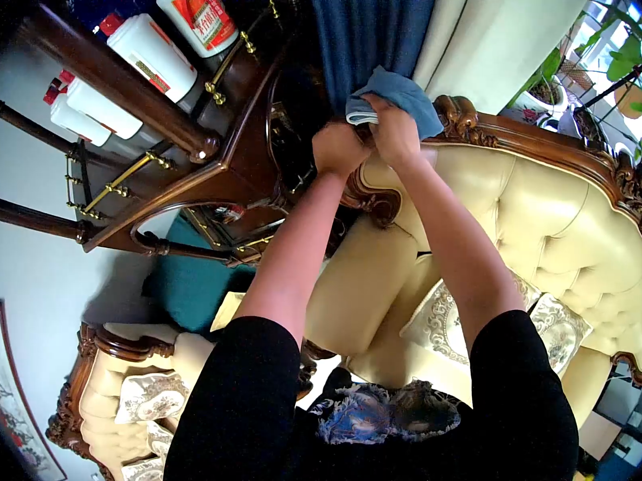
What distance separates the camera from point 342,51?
0.355 meters

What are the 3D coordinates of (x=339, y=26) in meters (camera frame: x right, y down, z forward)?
(0.026, -0.365, 0.301)

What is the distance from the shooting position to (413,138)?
352 mm

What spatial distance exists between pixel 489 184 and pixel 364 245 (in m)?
0.409

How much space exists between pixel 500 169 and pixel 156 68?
74.2 centimetres

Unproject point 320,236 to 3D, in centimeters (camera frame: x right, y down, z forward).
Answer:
(-0.1, -0.6, 34.2)

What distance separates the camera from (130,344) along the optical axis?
663 mm

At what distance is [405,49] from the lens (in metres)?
0.303

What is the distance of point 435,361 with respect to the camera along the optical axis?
2.363 feet

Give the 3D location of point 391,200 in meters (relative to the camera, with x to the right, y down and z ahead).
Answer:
(0.188, -0.107, 0.636)

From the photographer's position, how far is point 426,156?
0.511 m

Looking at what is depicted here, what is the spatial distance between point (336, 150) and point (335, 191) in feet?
0.282

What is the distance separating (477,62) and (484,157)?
259 mm

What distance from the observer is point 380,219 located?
0.723 metres

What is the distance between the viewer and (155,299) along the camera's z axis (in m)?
0.943

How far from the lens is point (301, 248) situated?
0.314 meters

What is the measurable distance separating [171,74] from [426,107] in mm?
429
